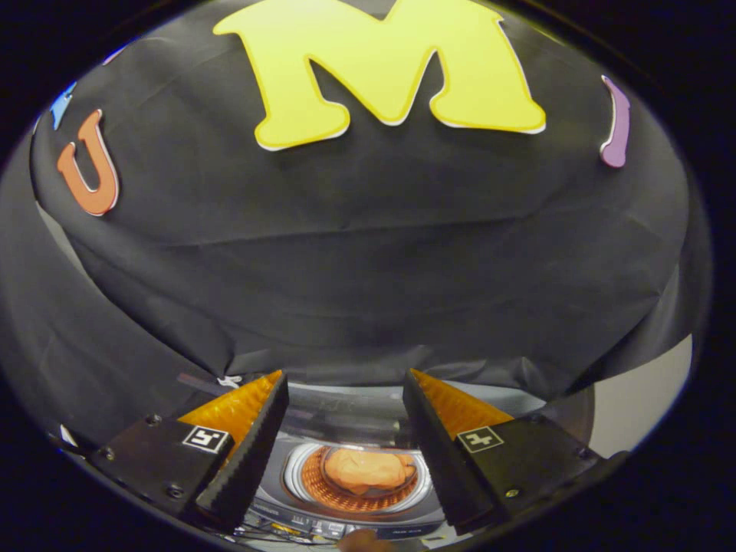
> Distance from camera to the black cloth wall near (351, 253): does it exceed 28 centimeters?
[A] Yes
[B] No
A
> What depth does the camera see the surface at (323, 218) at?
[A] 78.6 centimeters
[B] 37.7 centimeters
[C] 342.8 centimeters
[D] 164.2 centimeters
B
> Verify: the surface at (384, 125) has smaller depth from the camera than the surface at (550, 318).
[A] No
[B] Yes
B
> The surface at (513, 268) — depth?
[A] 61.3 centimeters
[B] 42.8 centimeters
B
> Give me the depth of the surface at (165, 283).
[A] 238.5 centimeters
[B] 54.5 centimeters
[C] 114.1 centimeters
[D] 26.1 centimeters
B
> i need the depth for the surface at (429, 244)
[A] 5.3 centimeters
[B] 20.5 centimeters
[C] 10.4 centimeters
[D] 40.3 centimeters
D
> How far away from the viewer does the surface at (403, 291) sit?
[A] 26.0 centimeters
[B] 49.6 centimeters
B
